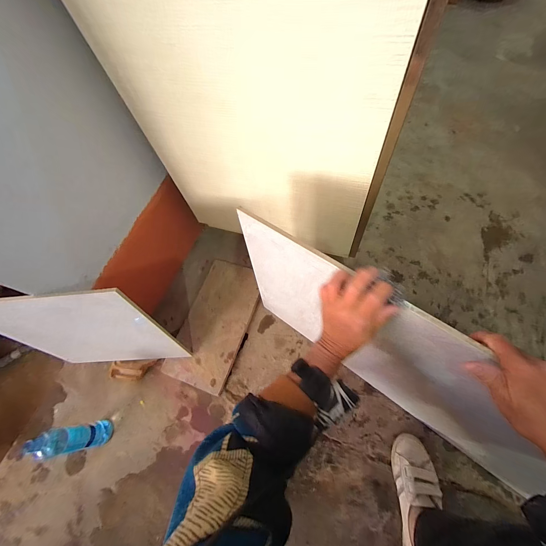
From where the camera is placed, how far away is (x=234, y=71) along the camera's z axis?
16.27 inches

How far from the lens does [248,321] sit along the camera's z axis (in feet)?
2.615

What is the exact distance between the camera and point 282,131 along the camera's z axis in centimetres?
47.8

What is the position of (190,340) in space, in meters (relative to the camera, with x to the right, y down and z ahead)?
(-0.259, 0.210, 0.787)

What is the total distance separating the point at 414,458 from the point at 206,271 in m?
0.798

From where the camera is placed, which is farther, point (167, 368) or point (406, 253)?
point (406, 253)

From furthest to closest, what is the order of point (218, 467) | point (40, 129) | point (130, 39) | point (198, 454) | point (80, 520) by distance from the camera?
1. point (80, 520)
2. point (40, 129)
3. point (130, 39)
4. point (198, 454)
5. point (218, 467)

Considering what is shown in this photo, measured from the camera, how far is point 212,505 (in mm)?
238

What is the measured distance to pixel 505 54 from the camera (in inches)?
50.91

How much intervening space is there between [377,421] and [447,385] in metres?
0.328

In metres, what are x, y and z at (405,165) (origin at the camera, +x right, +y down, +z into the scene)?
(0.538, -0.436, 1.024)

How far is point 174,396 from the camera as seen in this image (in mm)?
756

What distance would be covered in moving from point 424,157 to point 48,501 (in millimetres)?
1712

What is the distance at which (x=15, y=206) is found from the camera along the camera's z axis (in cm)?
54.1

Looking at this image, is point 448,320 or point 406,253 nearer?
point 448,320

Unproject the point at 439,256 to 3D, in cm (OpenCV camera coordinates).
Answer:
(54.4, -5.5, 82.2)

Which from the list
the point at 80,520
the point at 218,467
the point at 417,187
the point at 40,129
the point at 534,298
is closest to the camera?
the point at 218,467

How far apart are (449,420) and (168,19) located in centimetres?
85.9

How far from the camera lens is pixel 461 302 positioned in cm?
75.8

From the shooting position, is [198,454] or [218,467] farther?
[198,454]

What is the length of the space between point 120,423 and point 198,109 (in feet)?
2.835

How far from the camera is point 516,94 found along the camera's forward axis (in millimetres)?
1100

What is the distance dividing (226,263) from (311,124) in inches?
21.79
